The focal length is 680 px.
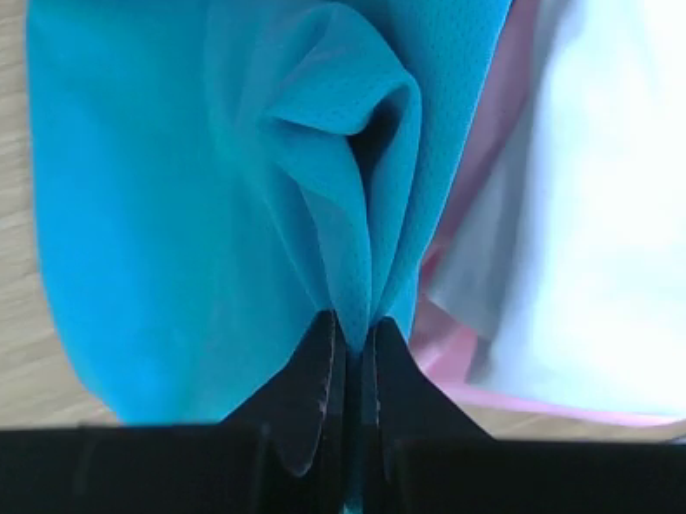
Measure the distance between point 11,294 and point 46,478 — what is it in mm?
293

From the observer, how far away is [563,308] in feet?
0.756

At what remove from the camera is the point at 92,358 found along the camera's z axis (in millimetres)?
292

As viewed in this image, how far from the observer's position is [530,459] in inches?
1.33

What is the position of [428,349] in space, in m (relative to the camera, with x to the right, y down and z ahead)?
(0.034, 0.037, 0.271)

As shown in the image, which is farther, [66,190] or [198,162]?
[66,190]

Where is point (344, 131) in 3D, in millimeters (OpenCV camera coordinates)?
(0, -23, 126)

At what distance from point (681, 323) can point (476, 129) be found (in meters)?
0.103

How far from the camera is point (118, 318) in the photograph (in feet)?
0.922

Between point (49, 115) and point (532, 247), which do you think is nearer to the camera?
point (532, 247)

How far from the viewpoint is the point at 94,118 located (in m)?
0.250

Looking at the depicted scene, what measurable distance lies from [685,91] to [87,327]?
242 mm

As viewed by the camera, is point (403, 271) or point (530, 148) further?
point (530, 148)

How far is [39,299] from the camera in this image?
0.301 metres

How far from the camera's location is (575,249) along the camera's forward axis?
22.2cm

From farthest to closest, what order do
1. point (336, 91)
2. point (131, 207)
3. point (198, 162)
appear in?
point (131, 207)
point (198, 162)
point (336, 91)

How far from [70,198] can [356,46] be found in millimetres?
173

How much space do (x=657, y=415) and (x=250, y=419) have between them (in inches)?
8.88

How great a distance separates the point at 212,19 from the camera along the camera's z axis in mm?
219

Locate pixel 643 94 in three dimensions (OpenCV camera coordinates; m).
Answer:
(0.093, -0.050, 0.206)

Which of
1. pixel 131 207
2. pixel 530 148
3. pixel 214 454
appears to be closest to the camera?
pixel 214 454

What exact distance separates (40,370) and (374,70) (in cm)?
25.4

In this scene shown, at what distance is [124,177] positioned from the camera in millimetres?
257
